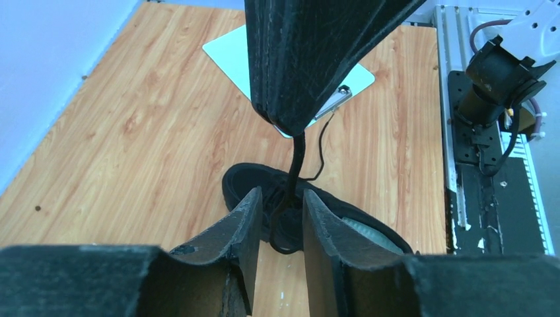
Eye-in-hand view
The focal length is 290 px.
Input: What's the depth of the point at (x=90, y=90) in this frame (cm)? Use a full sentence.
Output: The point at (x=90, y=90) sits 57.7cm from the camera.
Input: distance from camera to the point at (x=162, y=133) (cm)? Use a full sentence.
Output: The distance from the camera to the point at (x=162, y=133) is 51.5cm.
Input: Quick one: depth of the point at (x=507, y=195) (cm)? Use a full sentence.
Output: The range from the camera to the point at (x=507, y=195) is 42.3cm.
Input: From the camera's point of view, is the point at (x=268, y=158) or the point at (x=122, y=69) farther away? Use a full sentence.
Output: Depth comparison of the point at (x=122, y=69) and the point at (x=268, y=158): the farther is the point at (x=122, y=69).
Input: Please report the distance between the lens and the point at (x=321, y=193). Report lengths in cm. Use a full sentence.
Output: From the viewpoint of this photo, the point at (x=321, y=193) is 37.0cm away.
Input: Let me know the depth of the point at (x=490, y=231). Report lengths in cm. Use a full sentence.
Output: The point at (x=490, y=231) has a depth from the camera of 40.3cm.
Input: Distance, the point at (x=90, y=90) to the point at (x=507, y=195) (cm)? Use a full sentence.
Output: In the real scene, the point at (x=90, y=90) and the point at (x=507, y=195) are separated by 77.3cm, point to point.
